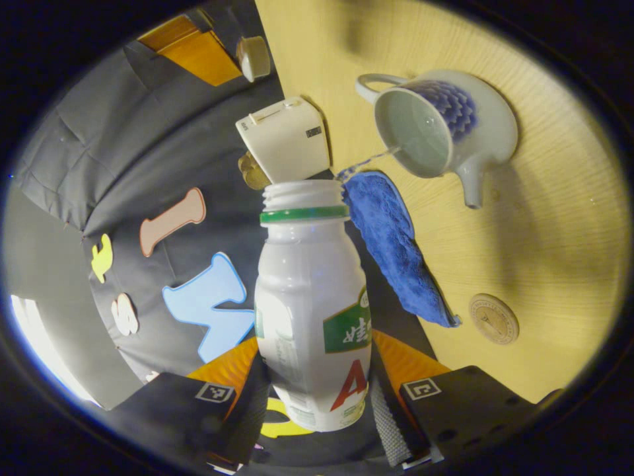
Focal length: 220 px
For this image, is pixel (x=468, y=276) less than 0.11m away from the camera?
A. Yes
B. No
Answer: B.
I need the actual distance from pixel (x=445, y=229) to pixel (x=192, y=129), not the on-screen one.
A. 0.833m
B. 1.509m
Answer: A.
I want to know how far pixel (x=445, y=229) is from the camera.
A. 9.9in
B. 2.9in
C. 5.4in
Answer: A.
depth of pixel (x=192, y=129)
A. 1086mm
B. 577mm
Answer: B.
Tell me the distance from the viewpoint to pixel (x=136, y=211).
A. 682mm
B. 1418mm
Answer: A.
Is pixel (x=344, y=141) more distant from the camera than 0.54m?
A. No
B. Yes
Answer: A.
